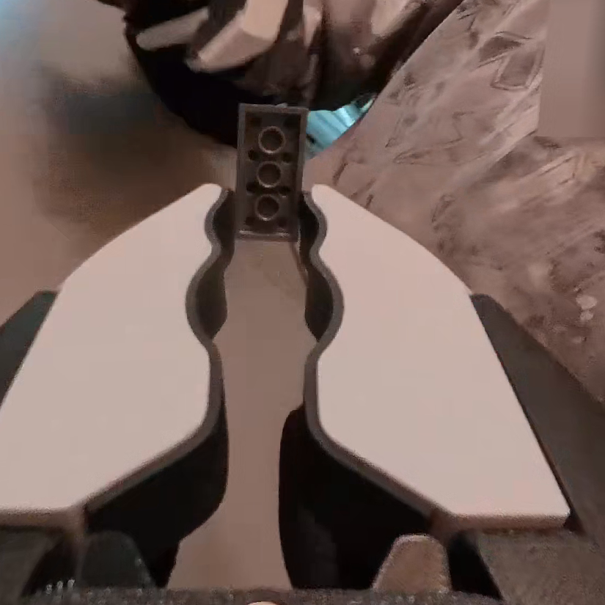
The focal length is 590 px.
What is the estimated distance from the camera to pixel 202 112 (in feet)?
1.42

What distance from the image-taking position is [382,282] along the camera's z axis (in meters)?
0.10

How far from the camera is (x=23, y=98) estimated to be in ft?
0.93

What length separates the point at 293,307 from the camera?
39.0cm

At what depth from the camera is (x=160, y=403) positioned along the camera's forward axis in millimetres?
76
